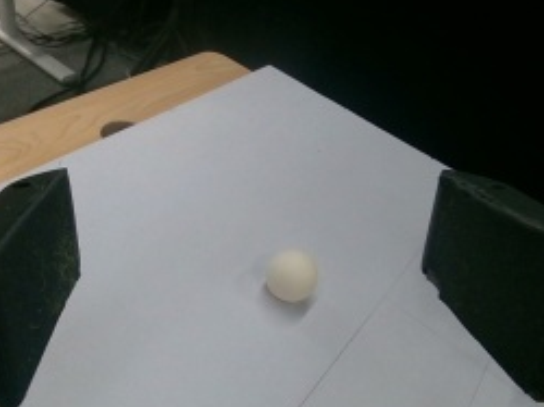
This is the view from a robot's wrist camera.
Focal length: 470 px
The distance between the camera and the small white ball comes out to 14 inches.
